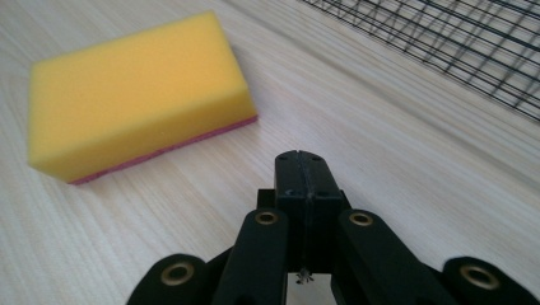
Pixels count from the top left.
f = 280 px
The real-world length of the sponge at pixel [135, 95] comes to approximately 10.8 cm.
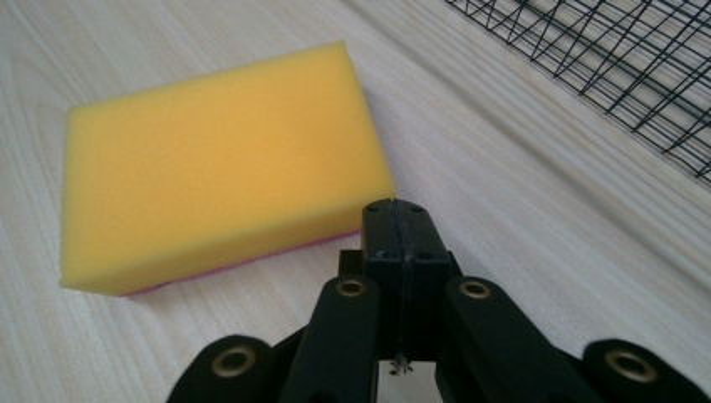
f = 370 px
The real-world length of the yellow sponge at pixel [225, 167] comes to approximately 10.6 cm.
